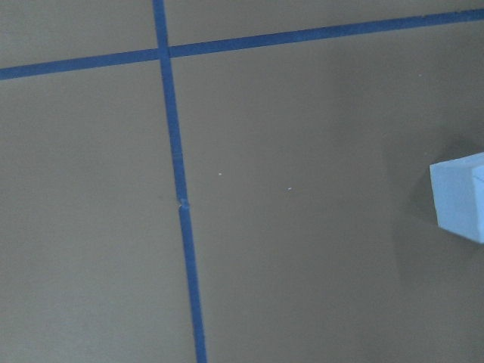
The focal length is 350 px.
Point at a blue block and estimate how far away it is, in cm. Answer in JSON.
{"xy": [457, 179], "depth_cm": 29.2}
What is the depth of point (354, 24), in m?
0.317
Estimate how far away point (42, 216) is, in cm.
32.5
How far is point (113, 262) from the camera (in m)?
0.329
